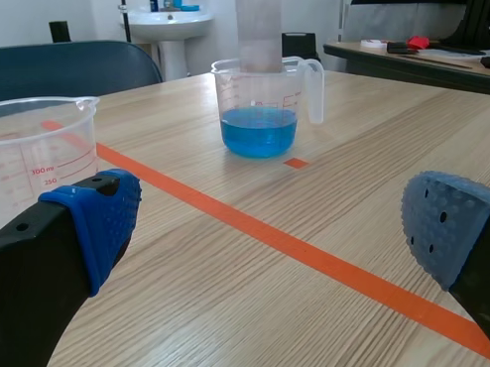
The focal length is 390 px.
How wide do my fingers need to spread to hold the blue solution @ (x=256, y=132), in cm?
Looks like 4.9 centimetres.

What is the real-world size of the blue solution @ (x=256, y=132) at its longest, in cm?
Somewhere around 7.3 centimetres.

